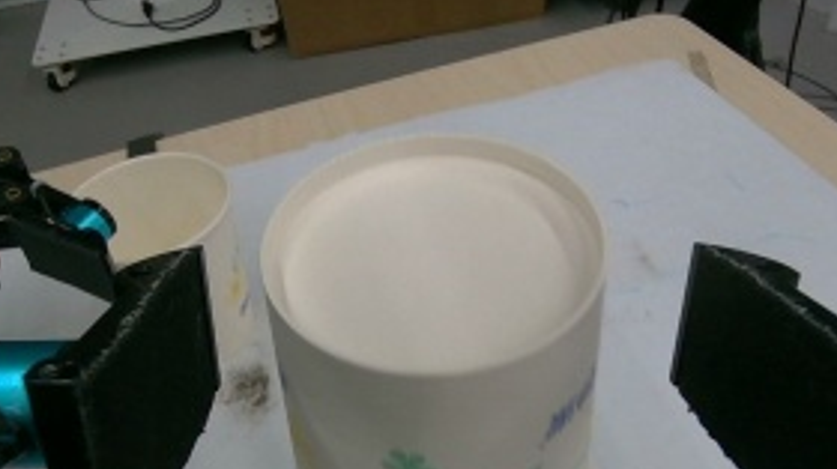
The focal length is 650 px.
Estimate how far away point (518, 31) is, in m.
1.840
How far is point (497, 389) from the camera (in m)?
0.090
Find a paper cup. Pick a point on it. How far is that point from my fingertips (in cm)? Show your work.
Where the fingertips would meet: pixel (446, 359), depth ≈ 11.2 cm
Paper cup: pixel (434, 240), depth ≈ 10.6 cm
Forward = object depth - fingertip depth = 10.6 - 11.2 = -0.6 cm
Right of the fingertips ≈ -0.2 cm
Down from the fingertips ≈ -2.0 cm
Distance = √(forward² + right² + down²) = √((-0.6)² + (-0.2)² + (-2.0)²) = 2.1 cm
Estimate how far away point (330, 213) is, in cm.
11.1
